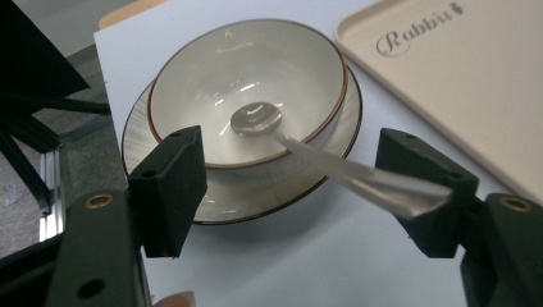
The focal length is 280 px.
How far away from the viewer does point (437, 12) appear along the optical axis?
27.3cm

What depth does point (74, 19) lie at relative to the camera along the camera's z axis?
1.47 meters

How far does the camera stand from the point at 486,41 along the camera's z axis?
24.1cm

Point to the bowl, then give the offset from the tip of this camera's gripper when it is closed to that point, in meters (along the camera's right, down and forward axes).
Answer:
(250, 70), offset (-0.020, -0.057, 0.098)

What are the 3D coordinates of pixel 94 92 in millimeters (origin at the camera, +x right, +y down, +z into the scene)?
(-915, -315, 1422)

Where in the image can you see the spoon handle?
[365,178]

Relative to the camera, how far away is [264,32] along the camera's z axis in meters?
0.19

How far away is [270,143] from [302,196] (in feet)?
0.17

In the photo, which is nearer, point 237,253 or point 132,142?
point 237,253

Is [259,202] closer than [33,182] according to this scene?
Yes

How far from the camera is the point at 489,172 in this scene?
17.9 centimetres

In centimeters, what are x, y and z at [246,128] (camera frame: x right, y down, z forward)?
(-1.8, -1.8, 20.3)

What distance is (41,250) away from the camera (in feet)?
0.21

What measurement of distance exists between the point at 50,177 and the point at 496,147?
4.660 ft

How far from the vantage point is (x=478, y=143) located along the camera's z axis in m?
0.19

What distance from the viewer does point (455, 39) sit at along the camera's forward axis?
0.815 feet

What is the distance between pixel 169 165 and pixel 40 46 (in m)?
1.30

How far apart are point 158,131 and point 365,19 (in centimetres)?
23.9

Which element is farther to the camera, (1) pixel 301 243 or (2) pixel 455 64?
(2) pixel 455 64
